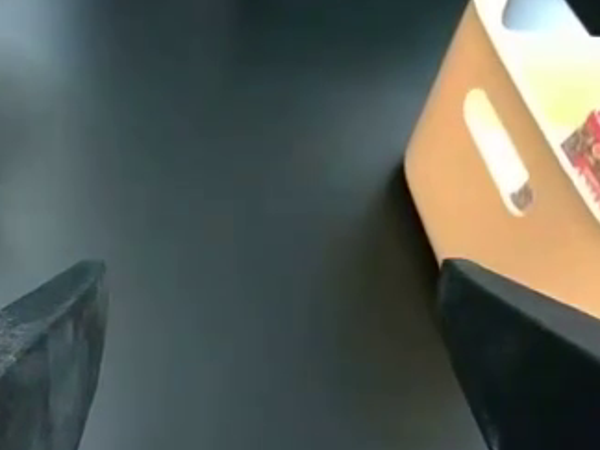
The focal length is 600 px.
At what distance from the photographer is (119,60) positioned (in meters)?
0.343

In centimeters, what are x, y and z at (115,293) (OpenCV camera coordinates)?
(-8.5, 3.1, 27.0)

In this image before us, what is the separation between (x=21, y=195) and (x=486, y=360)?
24.9cm

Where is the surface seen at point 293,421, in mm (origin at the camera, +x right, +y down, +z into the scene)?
(-4, 84, 266)

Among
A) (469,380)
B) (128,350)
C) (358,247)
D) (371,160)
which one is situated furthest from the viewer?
(371,160)

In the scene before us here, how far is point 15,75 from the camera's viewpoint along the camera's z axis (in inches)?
12.42

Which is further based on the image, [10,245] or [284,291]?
[284,291]

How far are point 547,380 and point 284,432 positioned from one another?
0.646 ft

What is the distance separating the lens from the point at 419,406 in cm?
28.8

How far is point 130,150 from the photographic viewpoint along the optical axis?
12.31 inches

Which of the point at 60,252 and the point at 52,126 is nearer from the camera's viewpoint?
the point at 60,252

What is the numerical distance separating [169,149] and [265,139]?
0.186 ft

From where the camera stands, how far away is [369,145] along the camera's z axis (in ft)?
1.197

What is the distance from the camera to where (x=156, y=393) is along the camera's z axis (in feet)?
0.831

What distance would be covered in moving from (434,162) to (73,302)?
254 mm

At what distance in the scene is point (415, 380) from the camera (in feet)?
0.964

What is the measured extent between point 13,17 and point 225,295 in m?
0.215

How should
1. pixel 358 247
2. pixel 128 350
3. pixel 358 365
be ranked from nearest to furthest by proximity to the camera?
pixel 128 350, pixel 358 365, pixel 358 247

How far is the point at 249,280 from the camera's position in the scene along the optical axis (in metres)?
0.294

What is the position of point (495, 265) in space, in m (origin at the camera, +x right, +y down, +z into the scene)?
(0.084, 0.017, 0.274)

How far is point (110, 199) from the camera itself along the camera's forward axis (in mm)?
294

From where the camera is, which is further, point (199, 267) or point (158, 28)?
point (158, 28)

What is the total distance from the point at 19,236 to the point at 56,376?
216mm
